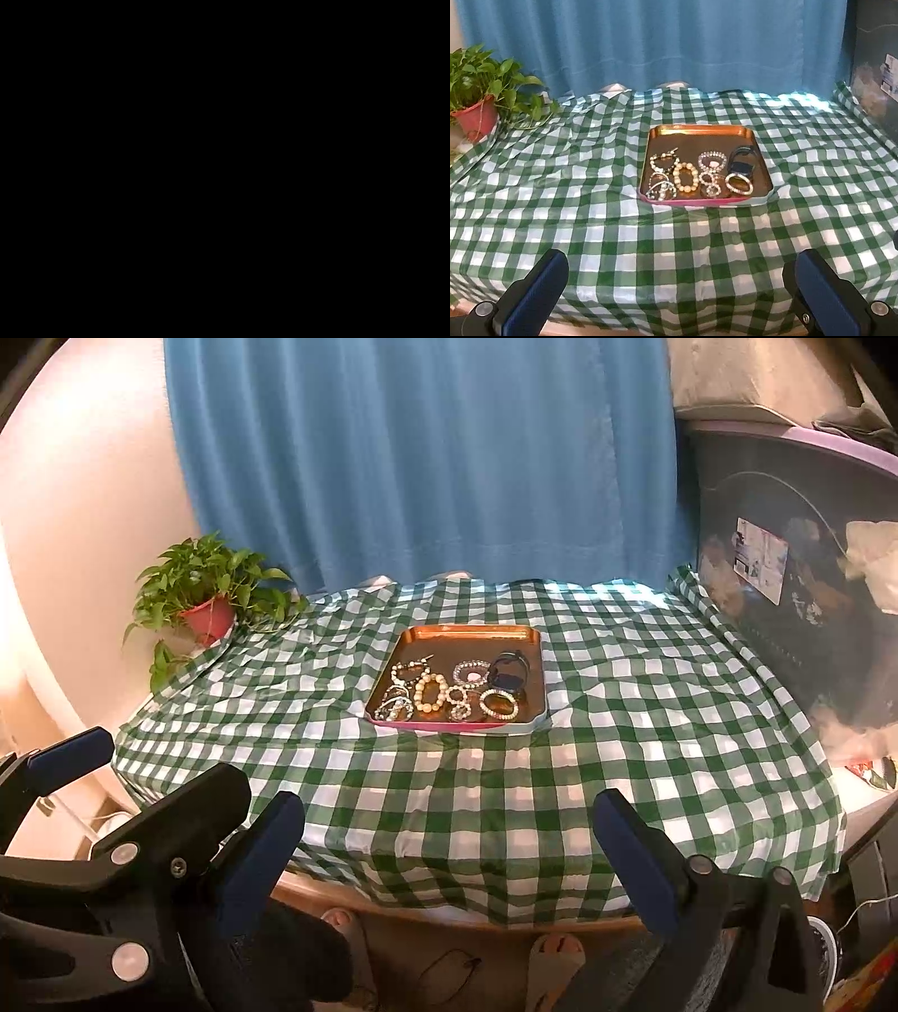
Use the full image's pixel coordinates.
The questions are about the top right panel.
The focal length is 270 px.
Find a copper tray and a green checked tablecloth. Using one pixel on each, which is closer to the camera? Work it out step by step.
Copper tray: pixel (700, 134), depth ≈ 66.1 cm
Green checked tablecloth: pixel (575, 208), depth ≈ 48.2 cm
Depths: 48.2 < 66.1
Closer to the camera: green checked tablecloth
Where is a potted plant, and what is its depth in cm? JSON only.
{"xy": [469, 98], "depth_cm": 56.9}
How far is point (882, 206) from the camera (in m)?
0.446
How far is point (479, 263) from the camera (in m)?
0.373
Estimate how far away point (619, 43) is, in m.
0.737
